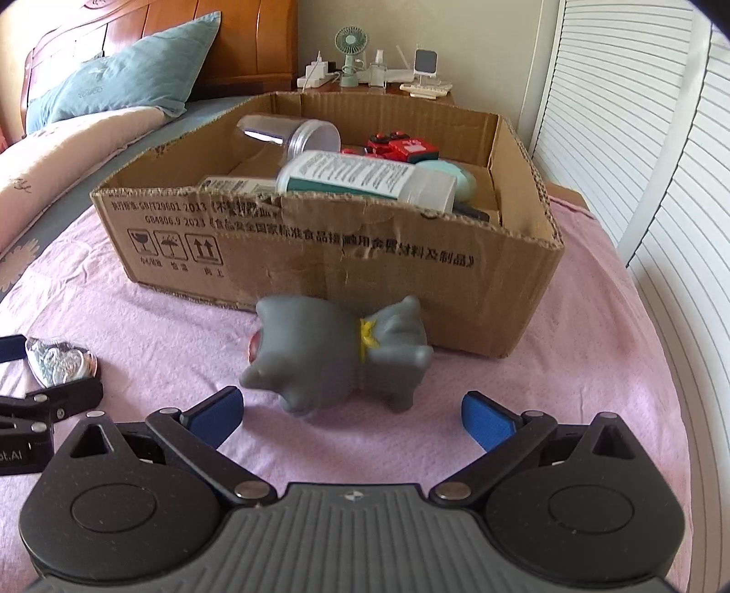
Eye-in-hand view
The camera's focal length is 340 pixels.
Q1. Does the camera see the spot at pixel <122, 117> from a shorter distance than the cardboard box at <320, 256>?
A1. nope

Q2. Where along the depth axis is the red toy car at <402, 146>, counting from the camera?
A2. ~10.4 inches

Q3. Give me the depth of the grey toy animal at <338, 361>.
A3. ~5.1 inches

